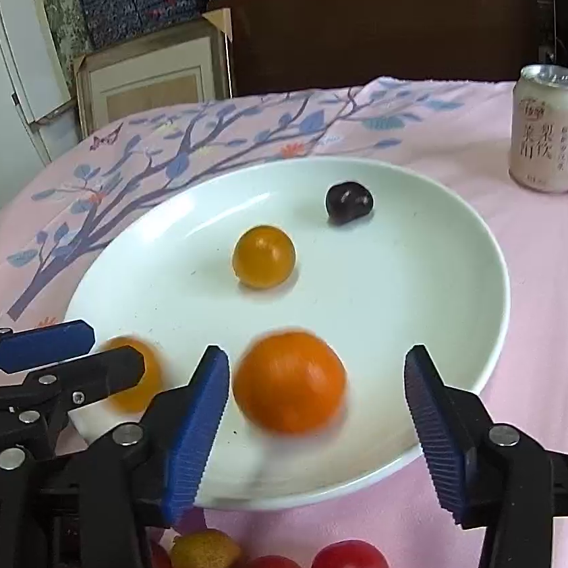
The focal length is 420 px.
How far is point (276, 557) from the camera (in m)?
0.12
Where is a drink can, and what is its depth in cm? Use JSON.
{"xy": [550, 126], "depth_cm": 25.9}
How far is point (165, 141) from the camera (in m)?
0.49
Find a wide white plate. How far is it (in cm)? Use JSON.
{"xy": [418, 272], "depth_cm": 24.4}
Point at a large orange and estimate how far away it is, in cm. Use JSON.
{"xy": [291, 379], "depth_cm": 15.3}
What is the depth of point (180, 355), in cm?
22.6
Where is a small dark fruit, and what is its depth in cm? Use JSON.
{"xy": [347, 200], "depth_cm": 28.1}
